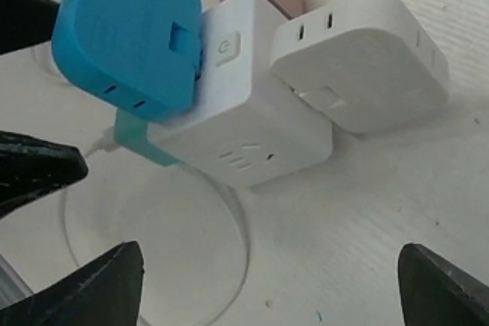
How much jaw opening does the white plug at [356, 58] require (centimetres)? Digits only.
5.5
